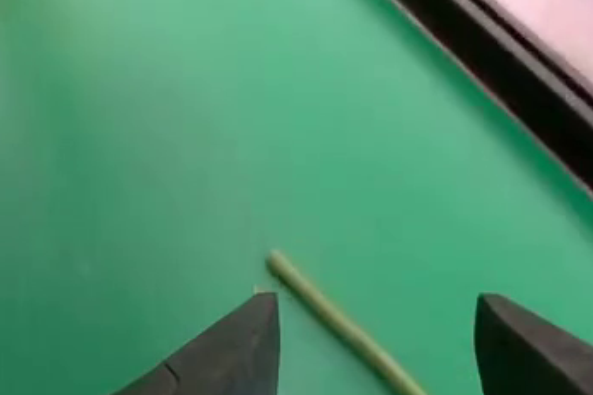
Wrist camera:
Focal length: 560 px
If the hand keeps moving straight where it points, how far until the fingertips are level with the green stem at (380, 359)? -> Estimated 29 mm.
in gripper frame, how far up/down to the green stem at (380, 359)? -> The gripper should go 29 mm down.
